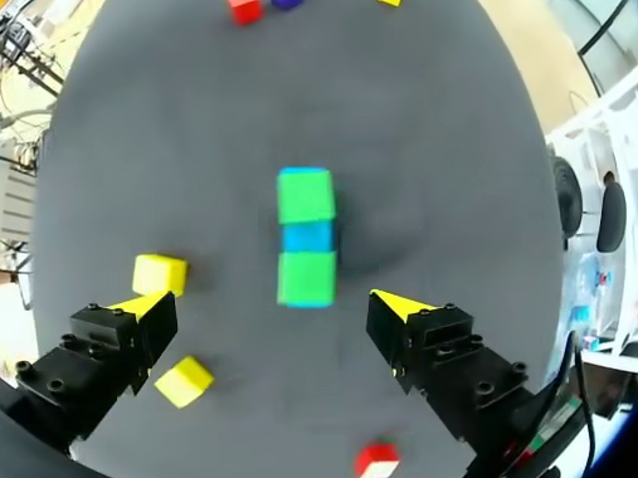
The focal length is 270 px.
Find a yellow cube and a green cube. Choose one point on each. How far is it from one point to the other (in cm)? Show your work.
Yellow cube: at (188, 380), depth ≈ 16.5 cm
Green cube: at (305, 272), depth ≈ 14.7 cm
Offset across the image ≈ 13.3 cm
Depth offset = 16.5 - 14.7 = 1.8 cm
Straight-line distance = √(offset across the image² + depth offset²) = √(13.3² + 1.8²) = 13.4 cm
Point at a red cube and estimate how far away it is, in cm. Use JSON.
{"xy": [246, 8], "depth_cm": 24.1}
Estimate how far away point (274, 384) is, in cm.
18.6
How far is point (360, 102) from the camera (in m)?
0.228
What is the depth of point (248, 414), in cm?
18.1
